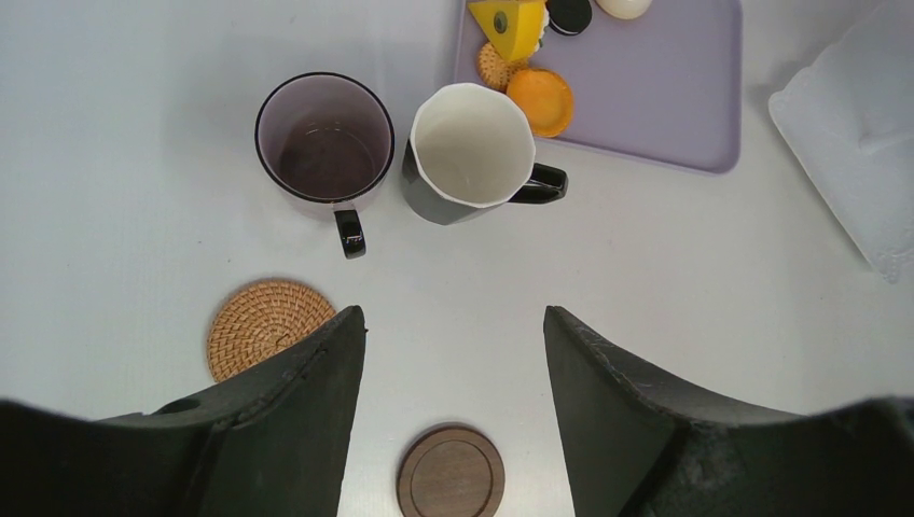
Operator: so is the orange sweet located at x=541, y=94 left of the tool tip or what
[a] Yes
[b] No
Robot: [b] No
Operator: so is the wicker coaster located at x=277, y=311 left of the tool tip or what
[a] No
[b] Yes
Robot: [b] Yes
Operator: so is the mauve mug located at x=324, y=128 left of the tool tip or what
[a] Yes
[b] No
Robot: [a] Yes
Operator: Along the gripper's pointing direction, how far is the fingertip plane from the orange sweet located at x=541, y=94?
[a] 29 cm
[b] 53 cm
[c] 97 cm
Robot: [a] 29 cm
Operator: The wooden coaster located at x=452, y=469: nearer than 20 cm to the end effector's fingertips?
[a] No
[b] Yes
Robot: [a] No
Operator: How far in front of the tool tip does the wicker coaster located at x=277, y=311 sit along the gripper's pointing direction, ignoring sideways offset?
[a] 12 cm
[b] 24 cm
Robot: [a] 12 cm
Operator: depth of the mauve mug located at x=324, y=128
[a] 37 cm
[b] 25 cm
[c] 57 cm
[d] 86 cm
Robot: [a] 37 cm
